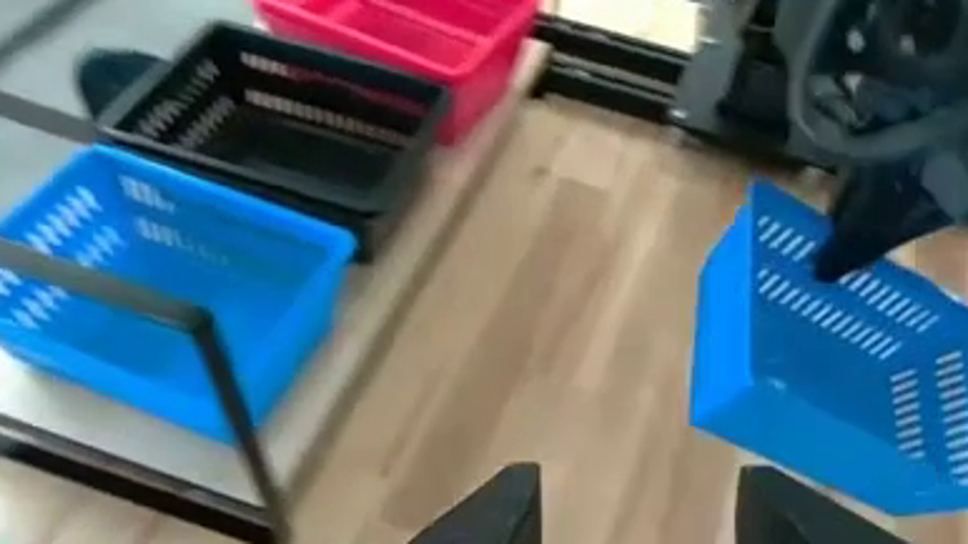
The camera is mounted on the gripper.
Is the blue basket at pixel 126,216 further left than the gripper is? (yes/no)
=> yes
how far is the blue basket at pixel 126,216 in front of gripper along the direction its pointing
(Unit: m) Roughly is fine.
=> 0.34 meters
